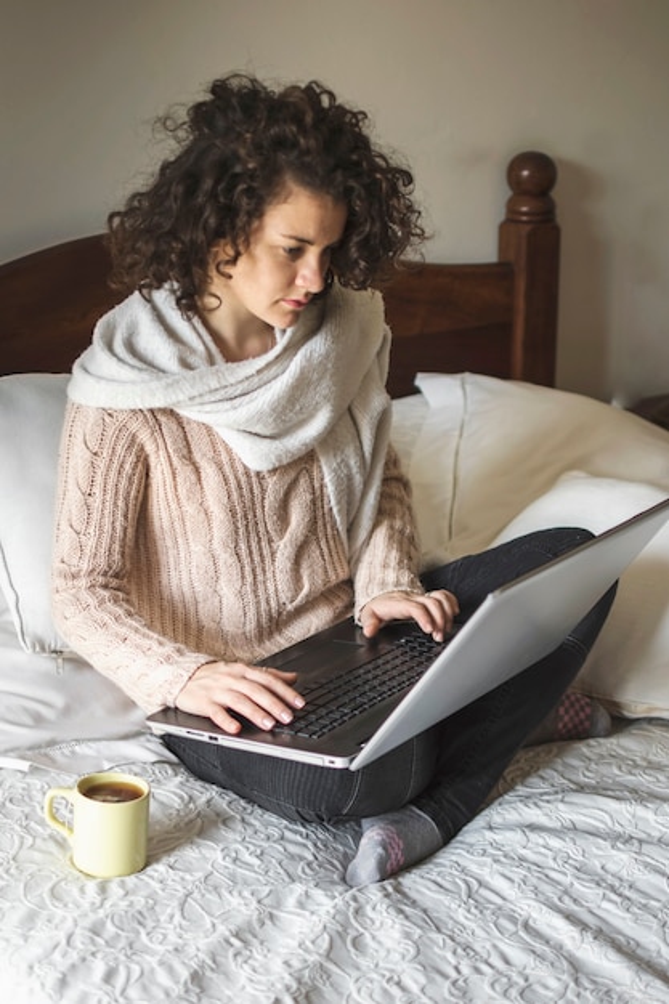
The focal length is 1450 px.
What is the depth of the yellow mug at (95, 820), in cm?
131.2
